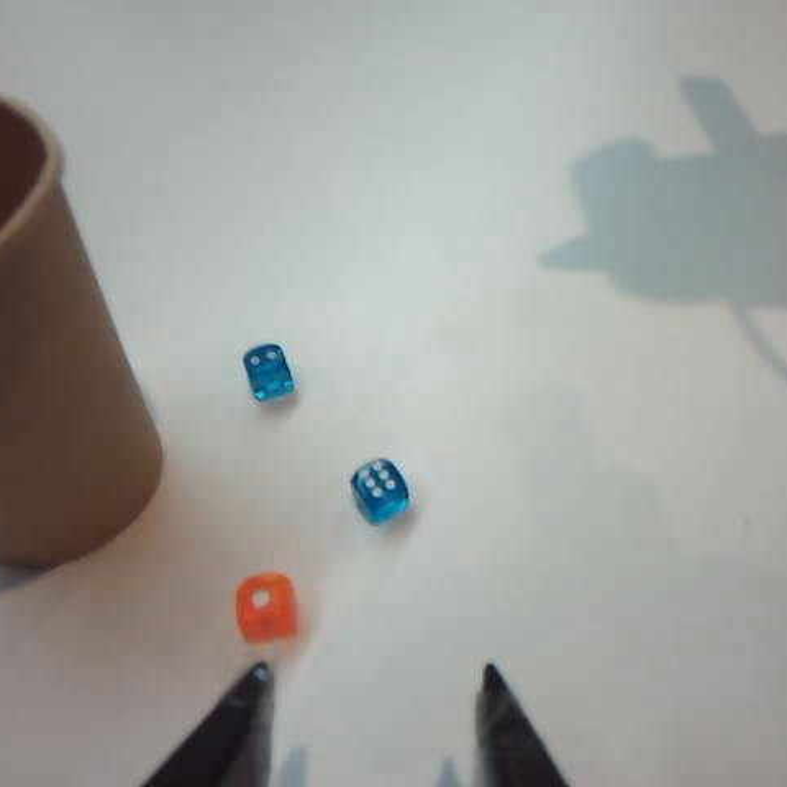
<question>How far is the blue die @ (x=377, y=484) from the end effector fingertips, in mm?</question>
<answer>92mm.</answer>
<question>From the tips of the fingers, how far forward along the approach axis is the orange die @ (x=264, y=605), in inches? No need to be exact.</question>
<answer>2in.</answer>
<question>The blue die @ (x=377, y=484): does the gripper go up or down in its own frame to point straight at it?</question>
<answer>Down.</answer>
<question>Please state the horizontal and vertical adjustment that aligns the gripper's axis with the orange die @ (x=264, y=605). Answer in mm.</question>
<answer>Left 32mm, down 43mm.</answer>
